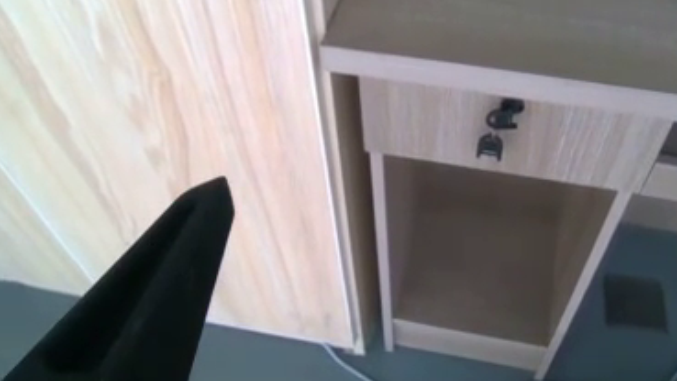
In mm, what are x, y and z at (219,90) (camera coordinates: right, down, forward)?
(-118, -99, 628)

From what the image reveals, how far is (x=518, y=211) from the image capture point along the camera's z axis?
112.4 cm

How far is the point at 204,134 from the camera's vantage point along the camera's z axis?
68.3 cm

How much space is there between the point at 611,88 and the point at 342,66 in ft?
0.784

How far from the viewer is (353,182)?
2.408 ft

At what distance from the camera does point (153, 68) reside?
2.058 feet

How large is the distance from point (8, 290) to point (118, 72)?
814 millimetres

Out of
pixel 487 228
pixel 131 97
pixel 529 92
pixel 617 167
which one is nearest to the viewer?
pixel 529 92

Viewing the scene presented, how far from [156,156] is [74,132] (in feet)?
0.318

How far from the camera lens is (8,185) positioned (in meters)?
0.871

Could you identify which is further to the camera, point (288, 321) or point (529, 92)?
point (288, 321)

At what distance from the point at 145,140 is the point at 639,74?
0.526m

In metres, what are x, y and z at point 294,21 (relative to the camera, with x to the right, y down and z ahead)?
(-0.037, -0.147, 0.540)

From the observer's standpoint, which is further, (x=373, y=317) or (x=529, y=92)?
(x=373, y=317)

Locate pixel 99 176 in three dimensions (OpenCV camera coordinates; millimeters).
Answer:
(-297, -15, 796)

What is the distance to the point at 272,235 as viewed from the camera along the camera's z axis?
31.69 inches

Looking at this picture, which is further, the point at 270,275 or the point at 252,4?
the point at 270,275

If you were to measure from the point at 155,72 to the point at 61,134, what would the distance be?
0.191m

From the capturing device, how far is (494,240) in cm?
108.4

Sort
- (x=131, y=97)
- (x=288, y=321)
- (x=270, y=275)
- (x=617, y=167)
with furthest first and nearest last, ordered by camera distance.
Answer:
(x=288, y=321)
(x=270, y=275)
(x=131, y=97)
(x=617, y=167)

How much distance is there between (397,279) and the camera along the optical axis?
0.961 metres

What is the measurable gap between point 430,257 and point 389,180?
1.196ft

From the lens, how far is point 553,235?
1081 mm
